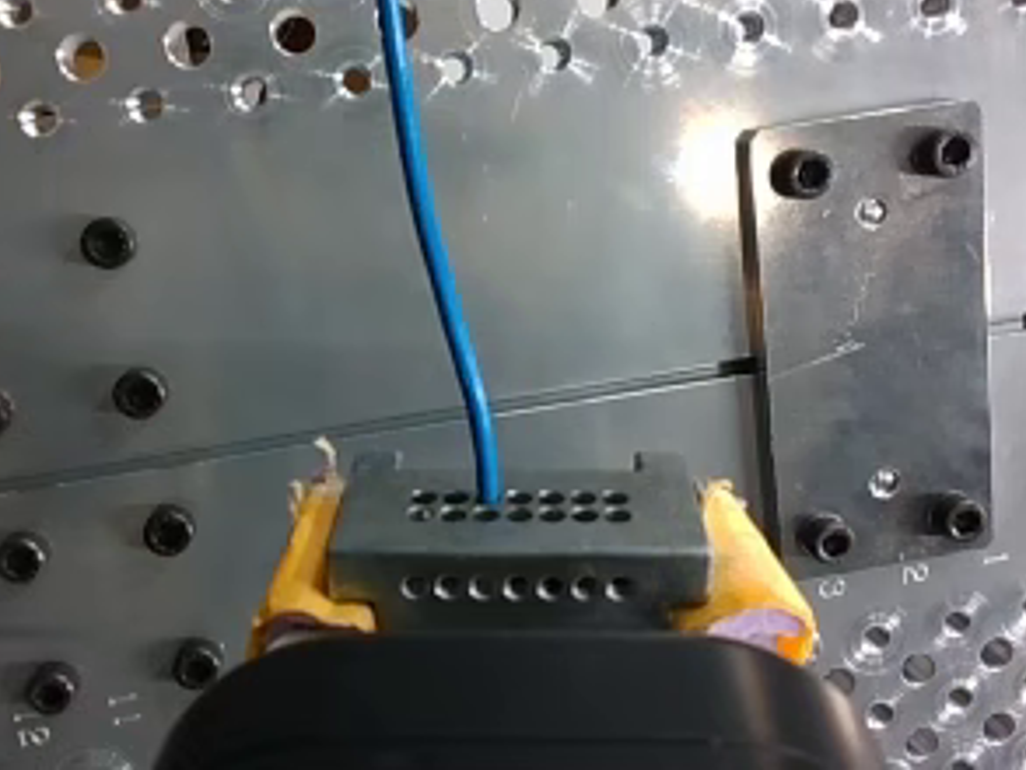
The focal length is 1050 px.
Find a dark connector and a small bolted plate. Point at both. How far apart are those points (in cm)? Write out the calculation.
Dark connector: pixel (516, 537), depth ≈ 11.2 cm
Small bolted plate: pixel (856, 330), depth ≈ 22.8 cm
Gap across the image ≈ 8.0 cm
Depth gap = 22.8 − 11.2 = 11.6 cm
Total distance = √(gap across the image² + depth gap²) = √(8.0² + 11.6²) = 14.1 cm
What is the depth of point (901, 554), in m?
0.240
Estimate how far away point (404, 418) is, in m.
0.223
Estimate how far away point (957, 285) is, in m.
0.227
